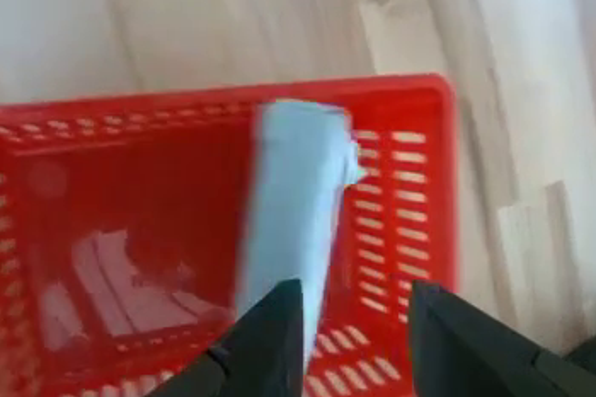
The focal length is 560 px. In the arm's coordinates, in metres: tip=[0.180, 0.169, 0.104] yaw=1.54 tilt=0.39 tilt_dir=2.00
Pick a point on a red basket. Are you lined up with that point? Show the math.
Red basket: at (181, 253)
Going straight down, the gripper lands at: (246, 212)
Gap right in the picture ≈ -0.025 m
Gap up in the picture ≈ -0.014 m
Picture right, in the arm's axes = (cos(yaw), sin(yaw)) = (cos(1.54), sin(1.54)) = (0.031, 1.000)
Picture up, in the arm's axes = (-sin(yaw), cos(yaw)) = (-1.000, 0.031)
Move = gap right · picture right + gap up · picture up = -0.025 · (0.031, 1.000) + (-0.014) · (-1.000, 0.031) = (0.013, -0.025) m
New position = tip + move = (0.180, 0.169) + (0.013, -0.025) = (0.193, 0.144) m
Distance to move = √(0.013² + (-0.025)²) = 0.028 m
Lined up (within 0.02 m)? 0.028 ≥ 0.02, so no
